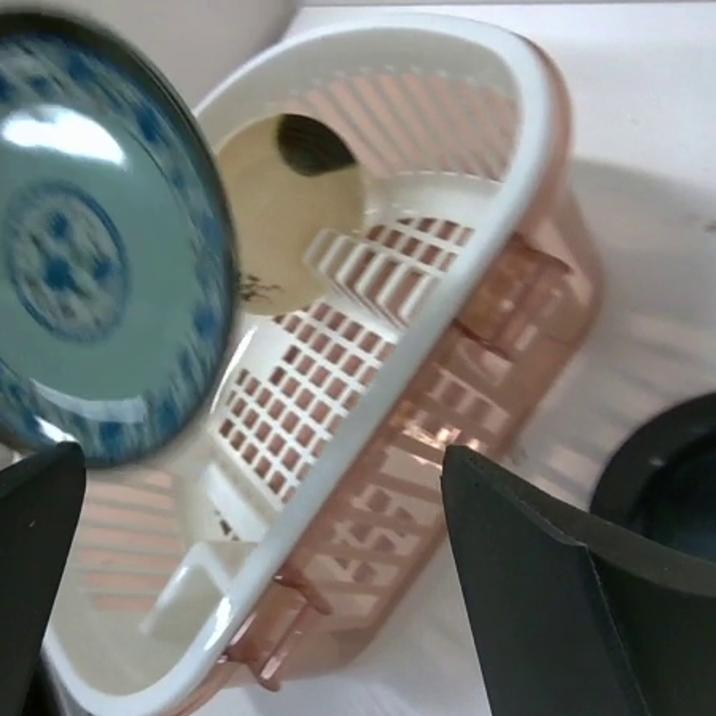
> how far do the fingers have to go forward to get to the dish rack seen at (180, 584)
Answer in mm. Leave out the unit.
67
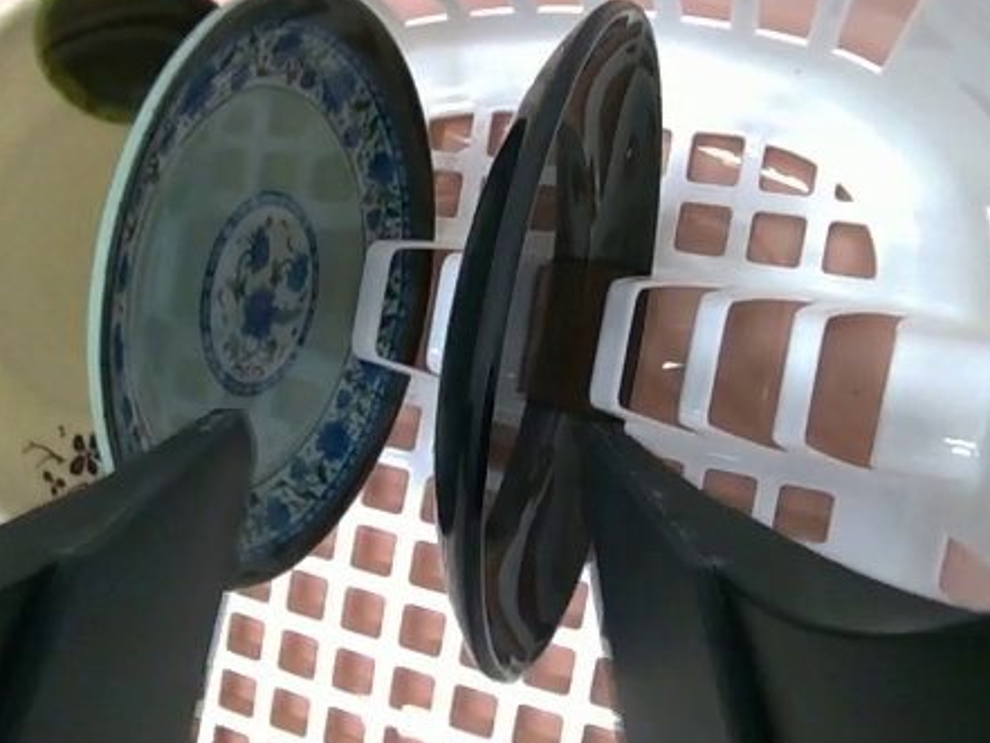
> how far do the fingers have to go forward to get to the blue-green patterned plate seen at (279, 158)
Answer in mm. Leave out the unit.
95
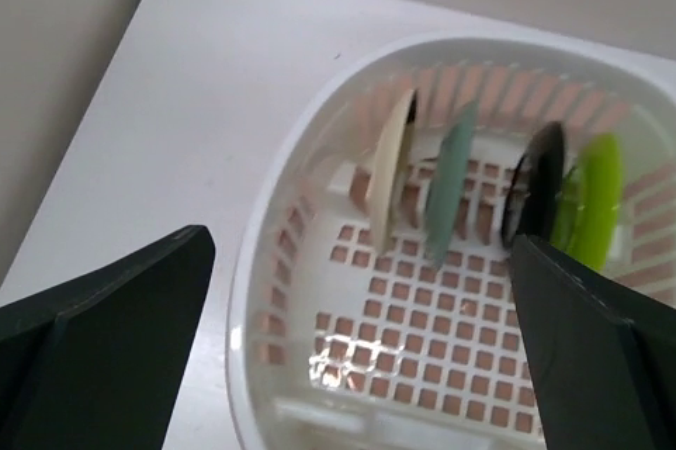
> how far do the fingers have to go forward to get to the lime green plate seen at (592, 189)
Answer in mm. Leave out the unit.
187
